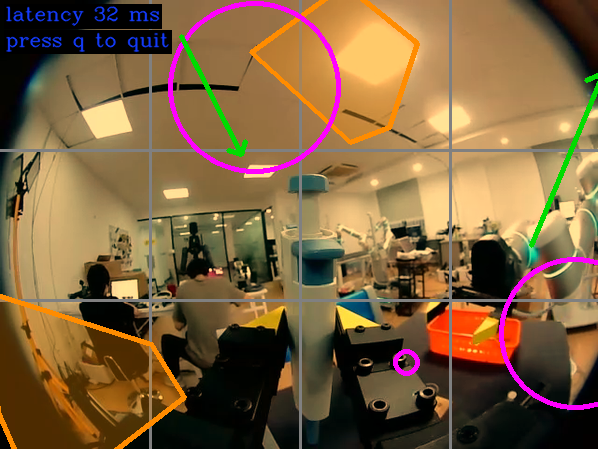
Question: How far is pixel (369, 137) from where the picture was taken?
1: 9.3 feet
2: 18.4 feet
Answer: 1

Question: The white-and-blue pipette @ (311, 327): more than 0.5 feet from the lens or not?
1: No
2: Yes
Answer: 1

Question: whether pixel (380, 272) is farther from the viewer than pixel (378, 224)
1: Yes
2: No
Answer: 2

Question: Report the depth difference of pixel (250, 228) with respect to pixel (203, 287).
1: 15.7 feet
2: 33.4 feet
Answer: 1

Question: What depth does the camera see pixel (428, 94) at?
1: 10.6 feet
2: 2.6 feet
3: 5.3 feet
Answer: 3

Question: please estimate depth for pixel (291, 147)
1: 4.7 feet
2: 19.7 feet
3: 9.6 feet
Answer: 3

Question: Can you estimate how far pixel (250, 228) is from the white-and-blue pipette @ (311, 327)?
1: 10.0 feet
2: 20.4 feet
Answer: 2

